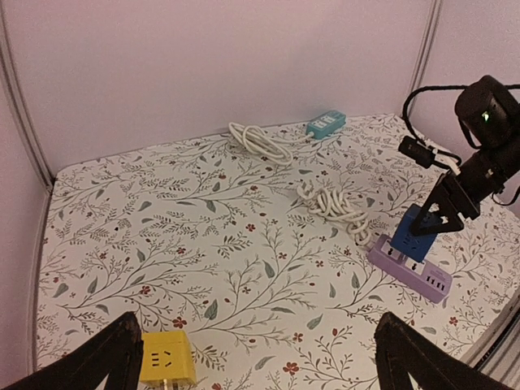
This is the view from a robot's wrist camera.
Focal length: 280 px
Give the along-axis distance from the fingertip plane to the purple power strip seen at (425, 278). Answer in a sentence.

The gripper's remaining advance to be level with the purple power strip seen at (425, 278) is 22.4 cm.

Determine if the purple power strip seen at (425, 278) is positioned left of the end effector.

no

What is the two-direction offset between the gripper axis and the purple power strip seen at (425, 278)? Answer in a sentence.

To center the purple power strip seen at (425, 278) on the tool axis, the gripper moves 27.3 cm right and 20.3 cm down.

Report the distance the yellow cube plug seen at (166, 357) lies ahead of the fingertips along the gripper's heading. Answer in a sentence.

The approach depth from the fingertips to the yellow cube plug seen at (166, 357) is about 9.3 cm.

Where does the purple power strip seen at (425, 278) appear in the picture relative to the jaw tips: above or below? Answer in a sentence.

The purple power strip seen at (425, 278) appears above the jaw tips in the picture.

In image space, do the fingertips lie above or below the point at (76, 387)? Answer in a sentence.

The fingertips appear above the point at (76, 387) in the picture.

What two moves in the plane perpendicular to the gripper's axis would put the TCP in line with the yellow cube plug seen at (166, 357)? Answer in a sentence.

To center the yellow cube plug seen at (166, 357) on the tool axis, the gripper moves 10.0 cm left and 18.8 cm down.

